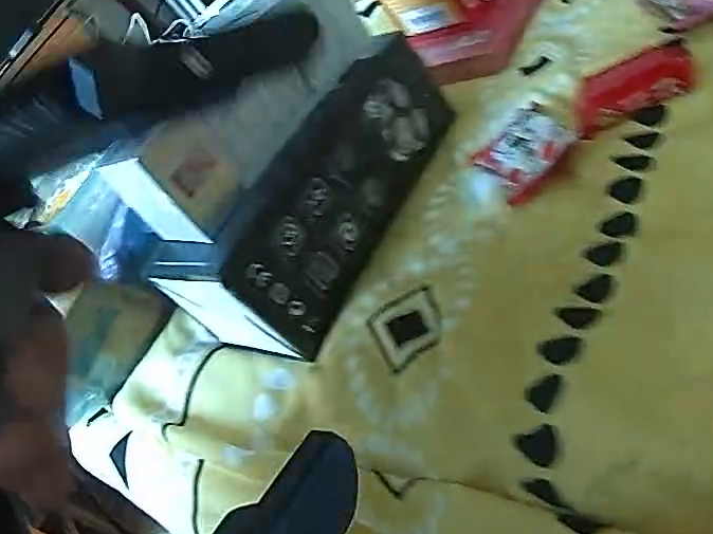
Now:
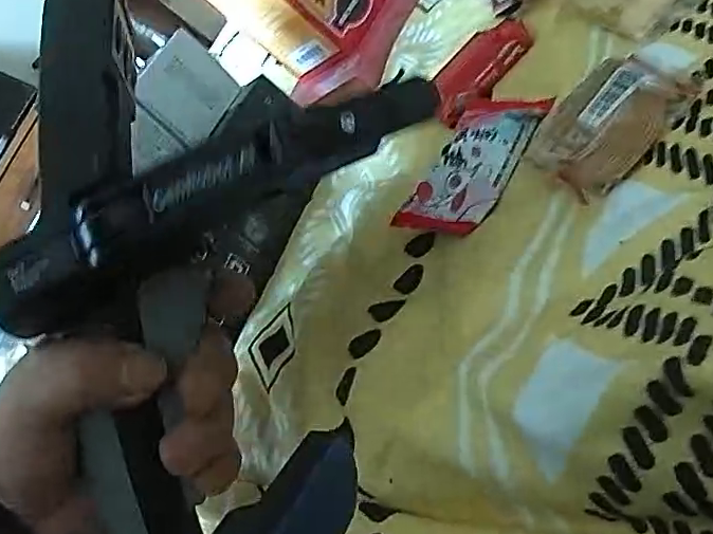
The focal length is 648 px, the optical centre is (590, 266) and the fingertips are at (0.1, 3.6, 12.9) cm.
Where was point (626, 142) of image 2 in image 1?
out of view
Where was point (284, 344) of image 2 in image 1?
[421, 328]
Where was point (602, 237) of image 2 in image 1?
out of view
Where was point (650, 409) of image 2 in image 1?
out of view
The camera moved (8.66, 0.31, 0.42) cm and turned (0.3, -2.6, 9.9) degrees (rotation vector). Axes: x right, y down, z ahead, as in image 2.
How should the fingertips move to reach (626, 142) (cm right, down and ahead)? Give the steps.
In image 1: out of view, so can't triangulate
Estimated depth ≈ 20.5 cm
Right of the camera = (x - centre x) * depth / focal length = (626 - 590) * 20.5 / 648 = 1.1 cm
Down from the camera = (y - centre y) * depth / focal length = (142 - 266) * 20.5 / 648 = -3.9 cm
From the fingertips = (right, down, depth) - fingertips = (1.1, -3.9, 20.5) - (0.1, 3.6, 12.9) = (1.0, -7.5, 7.6) cm
Would the fingertips close on that exact spot? no
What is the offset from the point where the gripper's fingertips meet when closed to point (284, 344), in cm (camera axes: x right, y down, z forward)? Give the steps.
In image 1: (421, 328)
Lens distortion: too large to triangulate
Estimated depth ≈ 27.4 cm
Right of the camera ≈ -14.1 cm
Down from the camera ≈ 3.6 cm
From the fingertips = (right, down, depth) - fingertips = (-14.1, 3.6, 27.4) - (0.1, 3.6, 12.9) = (-14.2, 0.0, 14.5) cm
Would the fingertips close on that exact spot? no
